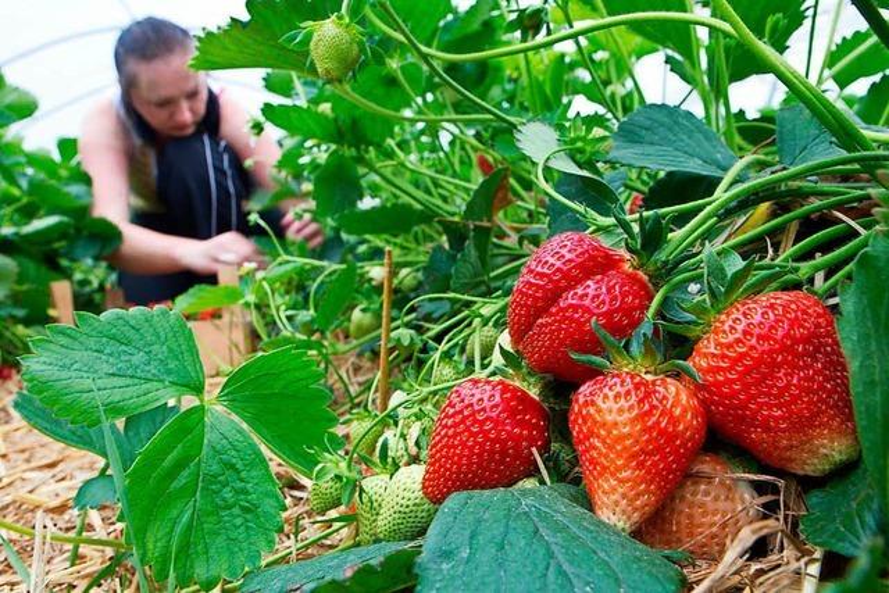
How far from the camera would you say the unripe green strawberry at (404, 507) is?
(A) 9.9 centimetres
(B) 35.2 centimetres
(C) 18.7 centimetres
B
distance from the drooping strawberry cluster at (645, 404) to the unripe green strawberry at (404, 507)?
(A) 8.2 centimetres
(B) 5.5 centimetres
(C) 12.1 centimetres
A
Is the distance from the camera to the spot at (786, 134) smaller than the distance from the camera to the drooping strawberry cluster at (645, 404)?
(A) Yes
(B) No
B
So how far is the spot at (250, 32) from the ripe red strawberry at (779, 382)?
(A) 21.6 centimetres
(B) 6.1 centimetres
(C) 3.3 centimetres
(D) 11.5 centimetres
A
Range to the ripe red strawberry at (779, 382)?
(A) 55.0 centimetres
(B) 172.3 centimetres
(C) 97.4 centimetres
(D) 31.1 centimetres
D
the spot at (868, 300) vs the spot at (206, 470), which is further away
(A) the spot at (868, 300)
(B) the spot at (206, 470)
B
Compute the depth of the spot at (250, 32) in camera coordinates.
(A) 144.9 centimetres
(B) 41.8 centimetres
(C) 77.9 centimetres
B
